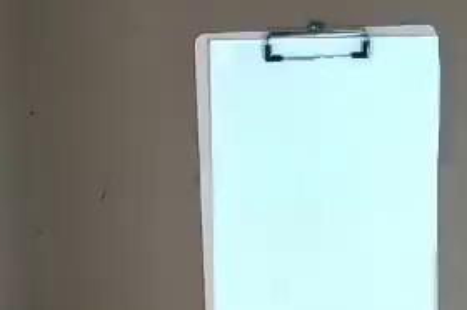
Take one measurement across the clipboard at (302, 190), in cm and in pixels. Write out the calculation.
Physical span ≈ 22.0 cm
Endpoints: (200, 194), (435, 185)
Span in the image = √((435 − 200)² + (194 − 185)²) = 235 px
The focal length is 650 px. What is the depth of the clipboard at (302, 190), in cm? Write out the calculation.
Distance = focal length × physical span ÷ span in the image = 650 × 22.0 ÷ 235 = 60.9 cm
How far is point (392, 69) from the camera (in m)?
0.593
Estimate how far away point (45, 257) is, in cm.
61.2
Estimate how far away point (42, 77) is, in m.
0.596
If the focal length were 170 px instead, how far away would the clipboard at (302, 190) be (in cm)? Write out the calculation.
Distance = focal length × physical span ÷ span in the image = 170 × 22.0 ÷ 235 = 15.9 cm
